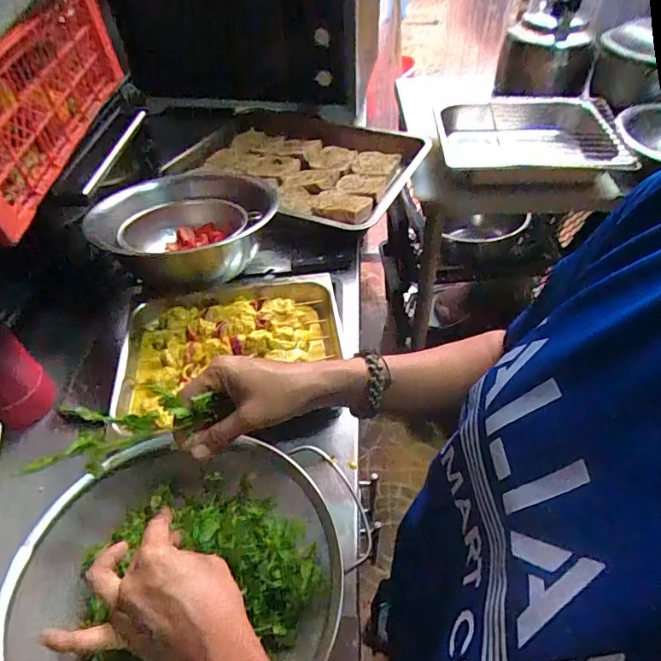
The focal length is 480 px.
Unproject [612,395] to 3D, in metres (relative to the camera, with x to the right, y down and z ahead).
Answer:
(0.125, 0.029, 0.213)

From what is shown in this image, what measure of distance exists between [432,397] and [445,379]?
0.76 inches

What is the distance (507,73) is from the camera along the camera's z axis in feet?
3.577

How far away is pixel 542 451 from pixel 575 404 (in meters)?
0.028

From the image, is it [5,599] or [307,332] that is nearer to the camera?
[5,599]

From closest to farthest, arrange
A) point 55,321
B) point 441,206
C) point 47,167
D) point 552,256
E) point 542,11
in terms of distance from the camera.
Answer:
point 47,167
point 55,321
point 441,206
point 542,11
point 552,256

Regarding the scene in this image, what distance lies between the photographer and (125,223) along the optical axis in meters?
0.735

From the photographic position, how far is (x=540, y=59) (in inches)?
42.07

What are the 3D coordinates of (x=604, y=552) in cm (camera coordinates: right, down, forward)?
(10.6, 8.6, 18.6)

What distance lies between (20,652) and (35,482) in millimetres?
204

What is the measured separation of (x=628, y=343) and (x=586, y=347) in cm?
2.0

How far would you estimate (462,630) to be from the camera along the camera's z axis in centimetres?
24.9

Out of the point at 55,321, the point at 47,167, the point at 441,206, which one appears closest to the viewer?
the point at 47,167

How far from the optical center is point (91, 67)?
0.670 m

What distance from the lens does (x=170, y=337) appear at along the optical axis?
2.034 feet

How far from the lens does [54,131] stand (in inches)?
23.57

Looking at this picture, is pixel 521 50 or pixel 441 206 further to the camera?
pixel 521 50

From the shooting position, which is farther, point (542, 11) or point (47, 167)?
point (542, 11)

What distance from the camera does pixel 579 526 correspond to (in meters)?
0.202

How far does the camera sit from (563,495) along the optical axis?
216mm

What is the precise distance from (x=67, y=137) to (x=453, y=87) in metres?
0.953

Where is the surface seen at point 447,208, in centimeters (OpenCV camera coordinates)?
(21.6, -22.6, 89.2)

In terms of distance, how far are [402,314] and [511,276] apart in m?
0.359
